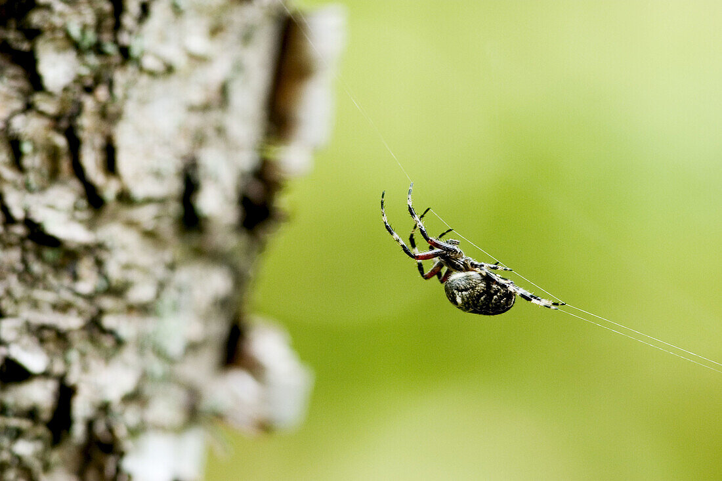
From where this photo was taken, how far away is the spider? No need to be exact.
Answer:
Looks like 5 centimetres.
